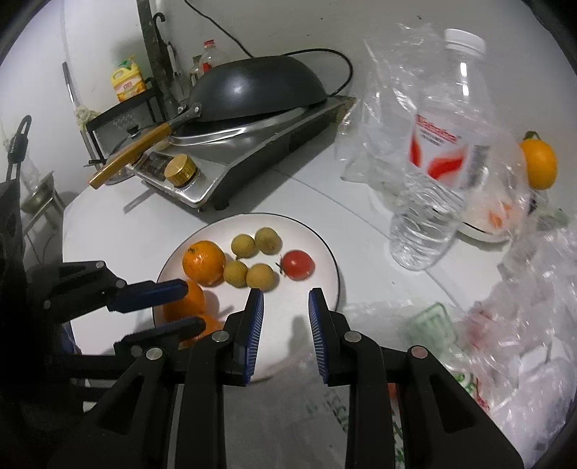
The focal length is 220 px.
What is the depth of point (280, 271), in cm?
21.4
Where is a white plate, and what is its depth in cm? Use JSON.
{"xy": [325, 253], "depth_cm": 20.0}
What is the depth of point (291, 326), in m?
0.179
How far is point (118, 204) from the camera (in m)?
0.389
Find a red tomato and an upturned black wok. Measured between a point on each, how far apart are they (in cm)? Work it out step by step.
Red tomato: pixel (298, 264), depth ≈ 19.8 cm
Upturned black wok: pixel (252, 90), depth ≈ 30.6 cm
Offset across the image ≈ 27.2 cm
Depth offset = 30.6 − 19.8 = 10.8 cm
Total distance = √(offset across the image² + depth offset²) = √(27.2² + 10.8²) = 29.3 cm
